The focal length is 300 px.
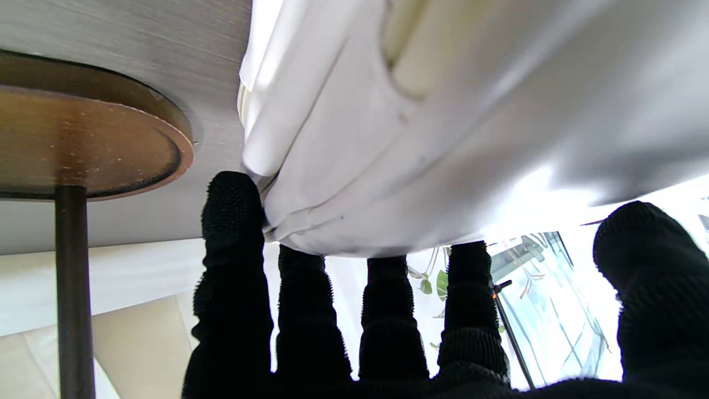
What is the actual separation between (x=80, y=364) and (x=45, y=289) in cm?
20.8

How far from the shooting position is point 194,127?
0.163 metres

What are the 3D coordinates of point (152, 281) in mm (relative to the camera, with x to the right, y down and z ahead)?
(-252, 102, 361)

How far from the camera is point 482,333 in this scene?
0.095m

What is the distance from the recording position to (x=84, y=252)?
6.99 inches

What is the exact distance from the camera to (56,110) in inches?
4.57

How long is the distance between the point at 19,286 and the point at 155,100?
0.998 ft

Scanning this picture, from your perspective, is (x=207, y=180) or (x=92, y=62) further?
(x=207, y=180)

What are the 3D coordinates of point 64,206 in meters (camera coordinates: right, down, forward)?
(-0.173, 0.006, 0.174)

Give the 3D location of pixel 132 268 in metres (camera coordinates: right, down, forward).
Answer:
(-0.266, 0.083, 0.349)

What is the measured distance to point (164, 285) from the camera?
1.216ft

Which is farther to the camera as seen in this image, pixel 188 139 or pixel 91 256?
pixel 91 256

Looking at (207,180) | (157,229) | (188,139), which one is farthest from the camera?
(157,229)

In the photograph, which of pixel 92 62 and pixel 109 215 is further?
pixel 109 215

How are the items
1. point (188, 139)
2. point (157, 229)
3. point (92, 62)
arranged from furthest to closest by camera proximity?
point (157, 229)
point (188, 139)
point (92, 62)

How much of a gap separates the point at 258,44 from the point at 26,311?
14.23 inches

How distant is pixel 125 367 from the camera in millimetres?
316

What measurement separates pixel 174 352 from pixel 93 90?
34.7cm

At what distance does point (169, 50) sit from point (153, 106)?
30mm

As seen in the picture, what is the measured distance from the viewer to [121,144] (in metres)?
0.148

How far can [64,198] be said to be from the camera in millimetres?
174

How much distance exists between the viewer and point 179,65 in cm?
12.0

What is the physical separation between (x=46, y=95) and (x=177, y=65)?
46mm
